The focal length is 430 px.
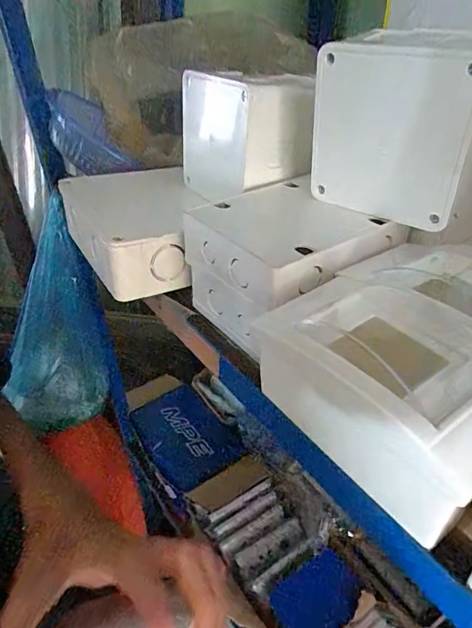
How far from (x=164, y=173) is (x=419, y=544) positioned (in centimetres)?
40.4

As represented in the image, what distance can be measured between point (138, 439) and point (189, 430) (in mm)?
98

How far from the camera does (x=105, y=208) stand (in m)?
0.42

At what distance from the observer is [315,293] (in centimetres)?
25.1

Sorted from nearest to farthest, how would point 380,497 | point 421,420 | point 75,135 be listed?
point 421,420 → point 380,497 → point 75,135

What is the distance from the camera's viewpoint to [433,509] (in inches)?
6.81

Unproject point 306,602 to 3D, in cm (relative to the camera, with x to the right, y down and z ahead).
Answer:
(9.6, 39.5, 57.7)

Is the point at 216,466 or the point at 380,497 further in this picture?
the point at 216,466

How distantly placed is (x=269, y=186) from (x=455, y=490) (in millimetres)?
261

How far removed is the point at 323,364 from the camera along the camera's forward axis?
19.6 cm

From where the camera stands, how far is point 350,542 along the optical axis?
0.64 metres

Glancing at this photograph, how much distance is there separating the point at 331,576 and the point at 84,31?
2.760 feet

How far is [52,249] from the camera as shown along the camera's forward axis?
585 mm

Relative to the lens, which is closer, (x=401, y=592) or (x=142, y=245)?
(x=142, y=245)

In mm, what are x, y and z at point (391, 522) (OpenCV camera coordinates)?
(74, 100, 202)

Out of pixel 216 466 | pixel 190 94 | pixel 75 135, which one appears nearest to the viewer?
pixel 190 94

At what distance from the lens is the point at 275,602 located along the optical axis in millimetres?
585

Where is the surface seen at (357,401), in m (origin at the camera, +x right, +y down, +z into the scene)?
(0.052, 0.038, 0.183)

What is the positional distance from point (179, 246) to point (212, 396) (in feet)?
1.93

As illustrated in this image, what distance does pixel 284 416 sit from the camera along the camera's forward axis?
252mm

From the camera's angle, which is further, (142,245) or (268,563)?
(268,563)

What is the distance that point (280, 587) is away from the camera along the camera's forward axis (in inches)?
23.44

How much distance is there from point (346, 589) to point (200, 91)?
2.078 ft
